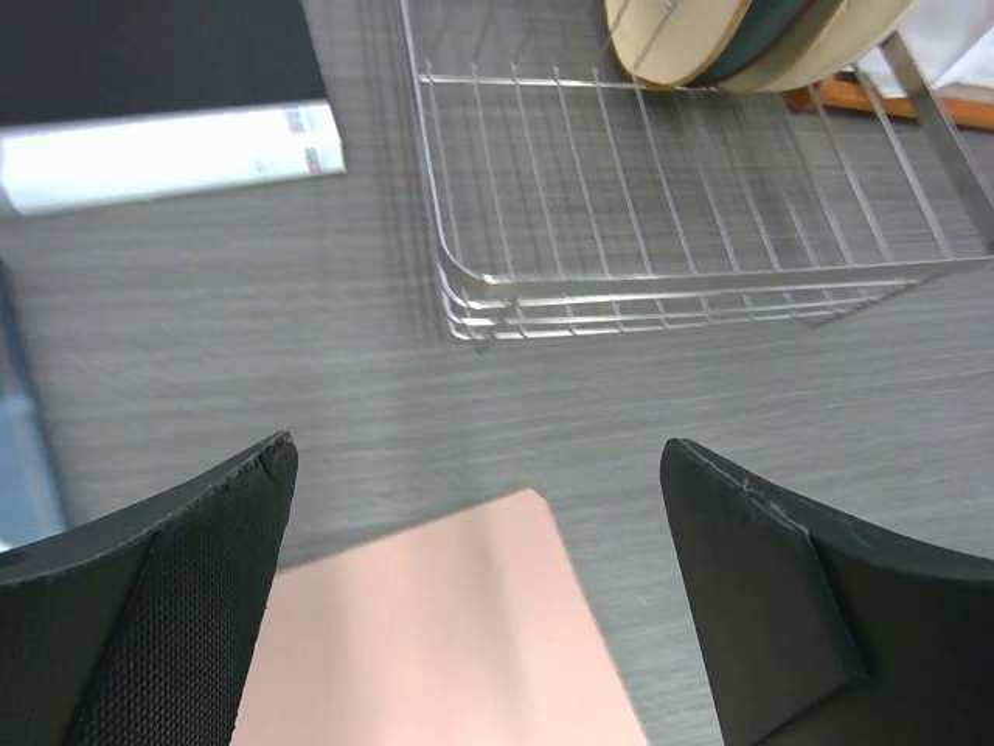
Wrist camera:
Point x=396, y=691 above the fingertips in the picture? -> no
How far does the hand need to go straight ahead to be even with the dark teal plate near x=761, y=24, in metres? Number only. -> 0.326
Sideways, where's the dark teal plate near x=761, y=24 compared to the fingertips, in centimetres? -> right 17.0
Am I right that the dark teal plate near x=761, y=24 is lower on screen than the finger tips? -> no
